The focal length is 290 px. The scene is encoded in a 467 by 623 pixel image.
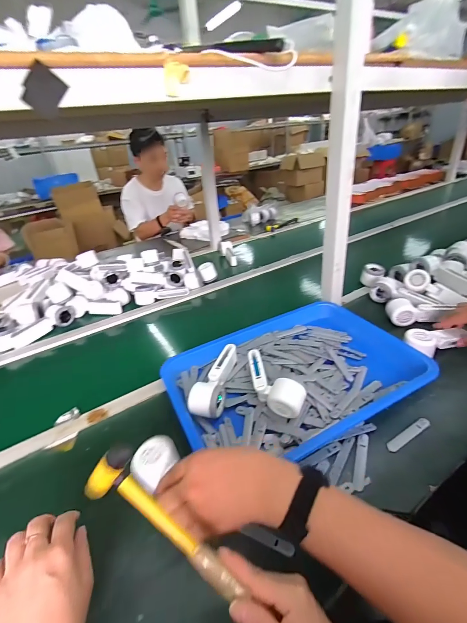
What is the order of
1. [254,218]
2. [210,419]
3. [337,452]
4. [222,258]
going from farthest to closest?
[254,218] > [222,258] > [210,419] > [337,452]

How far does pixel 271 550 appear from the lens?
36.5cm

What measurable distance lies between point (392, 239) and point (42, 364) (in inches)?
72.53

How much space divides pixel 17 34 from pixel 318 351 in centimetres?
86.4

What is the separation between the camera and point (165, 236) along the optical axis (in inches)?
66.27

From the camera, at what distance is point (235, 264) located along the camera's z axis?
1177mm

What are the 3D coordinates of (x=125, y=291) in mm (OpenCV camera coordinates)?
(-348, -66, 946)

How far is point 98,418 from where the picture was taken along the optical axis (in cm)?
55.7

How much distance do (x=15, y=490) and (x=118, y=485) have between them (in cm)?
29.8

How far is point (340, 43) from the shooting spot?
21.02 inches

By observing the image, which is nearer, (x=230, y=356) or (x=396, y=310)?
(x=230, y=356)

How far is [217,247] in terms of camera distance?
1290mm

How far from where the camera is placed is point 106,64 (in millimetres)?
396

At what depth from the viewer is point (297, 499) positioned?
0.312m

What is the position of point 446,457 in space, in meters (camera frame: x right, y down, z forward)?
(0.330, 0.225, 0.452)

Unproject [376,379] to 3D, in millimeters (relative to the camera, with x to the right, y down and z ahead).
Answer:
(289, 138, 592)

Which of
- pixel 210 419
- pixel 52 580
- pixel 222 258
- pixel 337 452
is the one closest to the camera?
pixel 52 580

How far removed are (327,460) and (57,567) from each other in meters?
0.359

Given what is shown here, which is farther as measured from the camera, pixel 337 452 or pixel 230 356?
pixel 230 356

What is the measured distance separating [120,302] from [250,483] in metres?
0.740

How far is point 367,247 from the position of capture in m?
1.705

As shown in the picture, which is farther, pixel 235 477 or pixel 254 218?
pixel 254 218

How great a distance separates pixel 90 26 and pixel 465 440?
1081mm
